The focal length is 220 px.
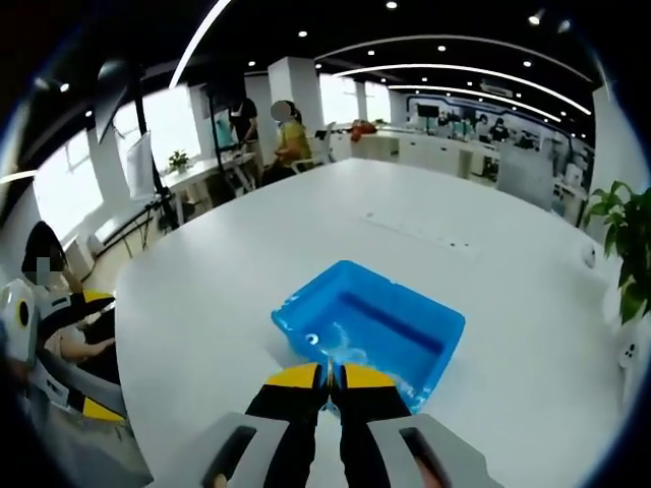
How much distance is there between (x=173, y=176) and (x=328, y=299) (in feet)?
9.51

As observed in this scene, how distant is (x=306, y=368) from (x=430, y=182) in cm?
78.0

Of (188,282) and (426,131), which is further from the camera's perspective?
(426,131)

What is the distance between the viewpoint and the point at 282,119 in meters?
1.63

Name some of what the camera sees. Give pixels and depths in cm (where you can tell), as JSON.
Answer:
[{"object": "container", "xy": [397, 329], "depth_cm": 23.9}, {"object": "potted plant", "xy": [631, 255]}, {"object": "small ring", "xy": [312, 337]}]

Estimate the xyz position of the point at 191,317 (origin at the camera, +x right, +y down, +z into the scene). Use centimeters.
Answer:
(-21.4, 9.1, 28.1)

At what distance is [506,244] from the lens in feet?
1.16

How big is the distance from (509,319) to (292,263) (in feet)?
1.19

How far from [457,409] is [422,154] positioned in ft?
8.58

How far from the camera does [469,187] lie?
64.3cm

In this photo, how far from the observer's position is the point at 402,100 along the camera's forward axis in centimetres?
467.5

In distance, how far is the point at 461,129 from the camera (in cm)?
360.4

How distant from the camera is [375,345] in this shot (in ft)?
0.75

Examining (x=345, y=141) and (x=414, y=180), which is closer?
(x=414, y=180)

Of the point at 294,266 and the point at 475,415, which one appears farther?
the point at 294,266

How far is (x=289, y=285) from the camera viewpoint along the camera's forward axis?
32.6 cm

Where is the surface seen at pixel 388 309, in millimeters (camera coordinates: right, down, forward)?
(74, 61, 253)

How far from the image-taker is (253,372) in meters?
0.21
